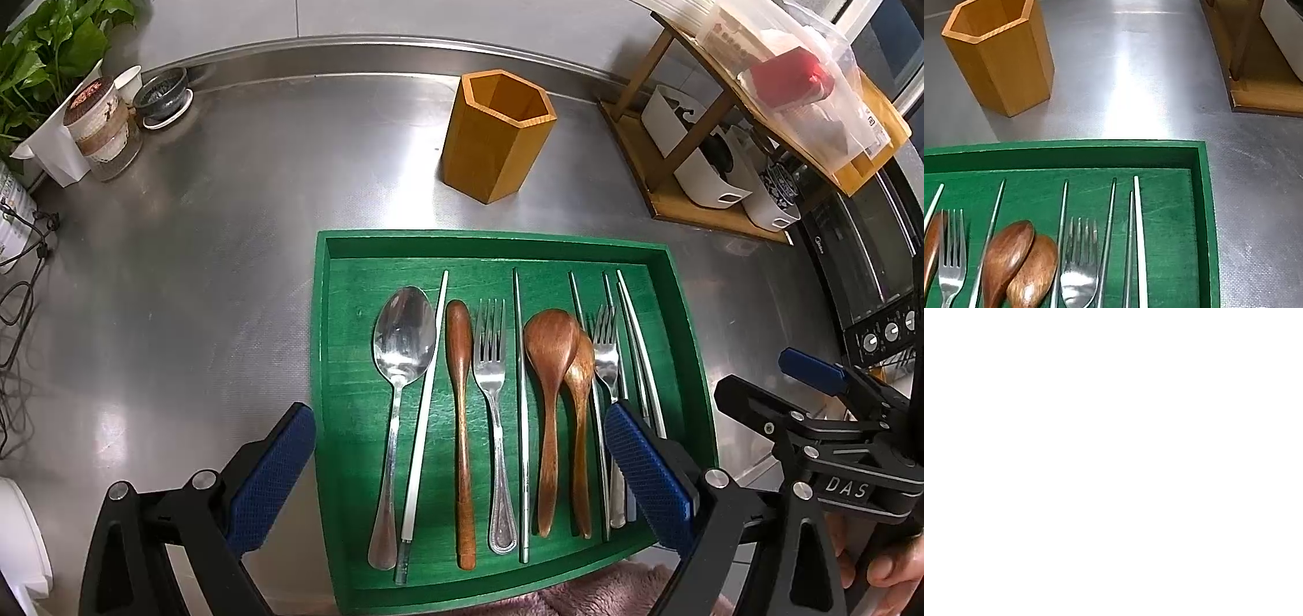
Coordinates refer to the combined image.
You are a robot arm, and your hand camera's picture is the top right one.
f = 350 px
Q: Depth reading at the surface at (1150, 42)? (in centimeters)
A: approximately 38.7 centimetres
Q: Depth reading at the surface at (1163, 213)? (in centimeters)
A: approximately 26.4 centimetres
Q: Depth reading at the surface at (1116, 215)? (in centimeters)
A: approximately 26.4 centimetres
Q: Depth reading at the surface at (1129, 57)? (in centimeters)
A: approximately 37.4 centimetres
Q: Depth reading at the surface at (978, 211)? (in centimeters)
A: approximately 26.9 centimetres
